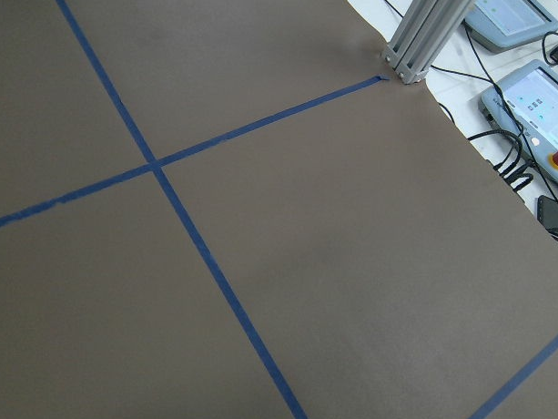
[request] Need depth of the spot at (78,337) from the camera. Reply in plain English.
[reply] That's 371 millimetres.
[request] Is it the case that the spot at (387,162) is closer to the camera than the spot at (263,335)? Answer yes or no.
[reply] no
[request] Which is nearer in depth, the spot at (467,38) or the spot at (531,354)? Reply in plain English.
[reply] The closer one is the spot at (531,354).
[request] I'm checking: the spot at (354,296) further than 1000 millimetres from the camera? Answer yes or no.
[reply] no
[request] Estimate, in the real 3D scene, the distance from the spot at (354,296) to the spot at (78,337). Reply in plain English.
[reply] About 267 millimetres apart.
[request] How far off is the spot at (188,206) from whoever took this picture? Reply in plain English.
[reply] Its depth is about 451 millimetres.
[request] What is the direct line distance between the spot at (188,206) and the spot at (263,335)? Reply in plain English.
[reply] ~156 millimetres
